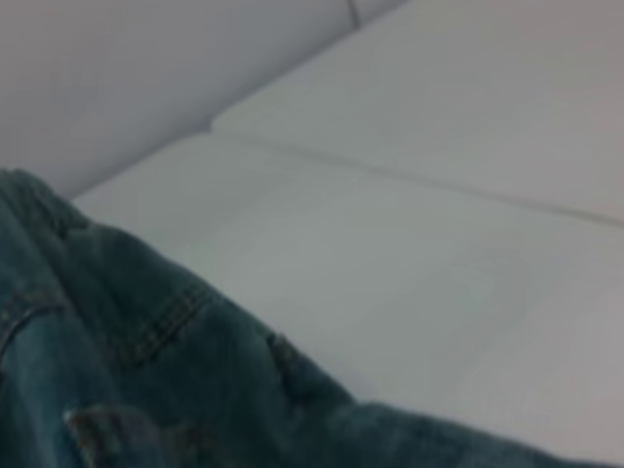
viewer distance to point (x=252, y=91)	88.5 centimetres
point (x=495, y=209) camera depth	55.4 centimetres
camera depth of point (x=363, y=423)	39.8 centimetres
point (x=86, y=128) distance from lens	80.9 centimetres
camera depth of point (x=386, y=418)	39.9 centimetres
point-to-point distance point (x=363, y=423)–point (x=386, y=418)	0.9 centimetres
line length point (x=495, y=209) to point (x=349, y=285)	9.4 centimetres
point (x=349, y=285) depth from viewpoint	53.3 centimetres
